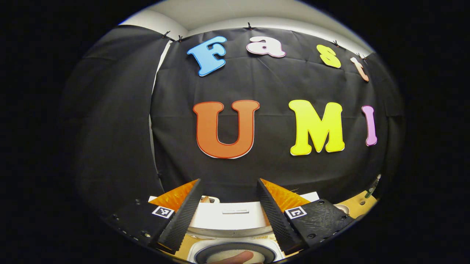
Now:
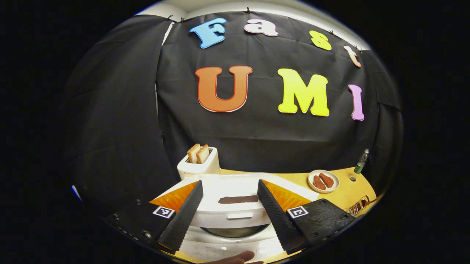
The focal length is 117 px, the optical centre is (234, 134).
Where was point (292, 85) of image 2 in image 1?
[305, 120]
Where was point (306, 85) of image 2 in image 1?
[320, 118]
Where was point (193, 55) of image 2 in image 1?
[191, 85]
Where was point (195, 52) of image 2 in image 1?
[193, 82]
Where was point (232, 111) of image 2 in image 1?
[237, 157]
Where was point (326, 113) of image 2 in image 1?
[342, 147]
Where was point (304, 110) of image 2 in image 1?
[318, 149]
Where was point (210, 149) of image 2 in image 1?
[211, 199]
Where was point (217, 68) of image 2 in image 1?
[218, 103]
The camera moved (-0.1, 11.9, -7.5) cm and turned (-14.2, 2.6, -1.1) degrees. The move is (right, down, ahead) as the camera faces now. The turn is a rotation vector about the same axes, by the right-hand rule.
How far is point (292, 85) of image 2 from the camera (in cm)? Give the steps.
Match in image 1: (305, 120)
Lens distortion: too large to triangulate
Depth by eye ≈ 52.2 cm
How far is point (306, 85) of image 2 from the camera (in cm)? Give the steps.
Match in image 1: (320, 118)
Lens distortion: too large to triangulate
Depth by eye ≈ 50.7 cm
